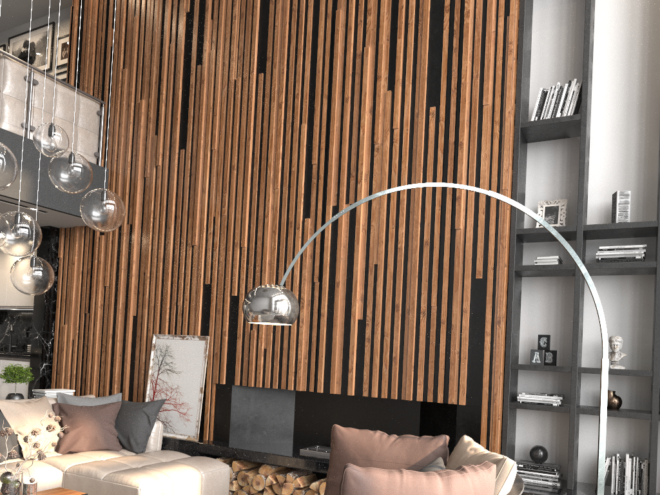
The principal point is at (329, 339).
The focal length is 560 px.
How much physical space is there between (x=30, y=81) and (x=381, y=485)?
5392 millimetres

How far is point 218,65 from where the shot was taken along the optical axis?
5512mm

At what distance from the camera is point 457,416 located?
4.29 meters

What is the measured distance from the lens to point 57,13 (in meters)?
7.56

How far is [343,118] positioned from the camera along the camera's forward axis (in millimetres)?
4864

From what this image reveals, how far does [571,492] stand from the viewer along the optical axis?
3920 mm

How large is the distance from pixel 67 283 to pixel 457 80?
469 cm

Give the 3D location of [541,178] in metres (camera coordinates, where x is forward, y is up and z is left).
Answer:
(4.53, 1.29, -1.70)

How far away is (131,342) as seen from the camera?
5939mm

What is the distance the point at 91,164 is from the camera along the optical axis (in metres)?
5.99

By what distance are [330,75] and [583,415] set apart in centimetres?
353

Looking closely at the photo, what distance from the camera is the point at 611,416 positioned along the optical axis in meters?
3.92

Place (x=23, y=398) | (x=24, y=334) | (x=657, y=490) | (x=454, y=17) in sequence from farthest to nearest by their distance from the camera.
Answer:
(x=24, y=334) → (x=23, y=398) → (x=454, y=17) → (x=657, y=490)

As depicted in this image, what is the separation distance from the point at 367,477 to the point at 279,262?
3.12 m

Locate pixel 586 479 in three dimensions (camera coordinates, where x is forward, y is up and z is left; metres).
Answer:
(4.28, -1.07, -1.94)

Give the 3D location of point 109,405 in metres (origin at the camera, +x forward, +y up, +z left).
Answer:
(5.20, -0.61, 2.04)

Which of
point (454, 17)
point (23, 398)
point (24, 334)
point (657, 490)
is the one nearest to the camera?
point (657, 490)

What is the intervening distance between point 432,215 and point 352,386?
151 centimetres

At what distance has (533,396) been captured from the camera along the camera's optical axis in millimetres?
4225

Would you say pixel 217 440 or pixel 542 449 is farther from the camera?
pixel 217 440

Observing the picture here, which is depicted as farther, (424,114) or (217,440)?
(217,440)

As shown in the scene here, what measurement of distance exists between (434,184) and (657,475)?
2.72 metres
